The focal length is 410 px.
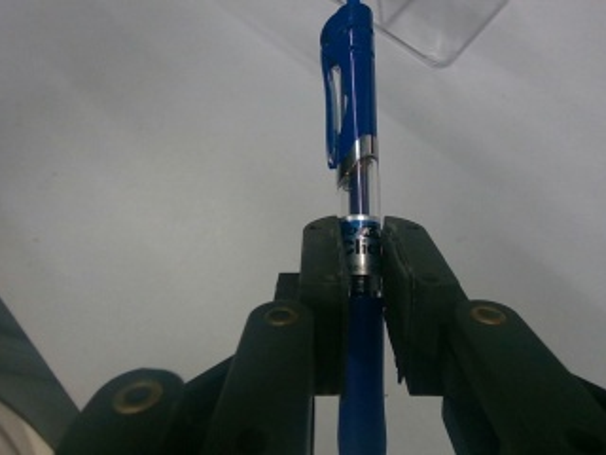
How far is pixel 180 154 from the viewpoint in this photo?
0.25m

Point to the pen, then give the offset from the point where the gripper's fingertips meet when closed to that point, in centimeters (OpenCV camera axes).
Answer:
(351, 114), offset (-0.4, -3.2, -1.8)

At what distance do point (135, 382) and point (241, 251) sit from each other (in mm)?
166

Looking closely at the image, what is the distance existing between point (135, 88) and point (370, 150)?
0.727 ft

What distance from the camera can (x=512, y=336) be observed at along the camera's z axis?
0.06 meters

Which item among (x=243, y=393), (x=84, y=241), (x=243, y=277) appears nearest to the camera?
(x=243, y=393)

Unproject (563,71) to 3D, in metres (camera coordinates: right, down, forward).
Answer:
(0.129, -0.077, 0.196)

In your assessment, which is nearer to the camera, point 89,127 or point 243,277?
point 243,277

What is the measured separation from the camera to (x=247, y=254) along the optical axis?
22.2 cm

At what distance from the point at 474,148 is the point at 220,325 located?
0.16 meters

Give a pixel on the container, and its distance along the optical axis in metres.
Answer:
(436, 23), 0.219 metres

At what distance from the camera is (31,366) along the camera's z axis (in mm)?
266

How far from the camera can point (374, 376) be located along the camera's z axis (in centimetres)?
8.6

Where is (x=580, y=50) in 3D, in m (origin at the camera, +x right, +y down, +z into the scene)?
(0.138, -0.088, 0.195)

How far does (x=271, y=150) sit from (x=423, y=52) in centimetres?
9.8

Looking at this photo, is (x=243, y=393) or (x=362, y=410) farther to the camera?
(x=362, y=410)

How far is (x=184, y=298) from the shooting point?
226mm

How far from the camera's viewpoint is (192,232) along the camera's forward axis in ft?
0.77

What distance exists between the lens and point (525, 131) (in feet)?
0.64
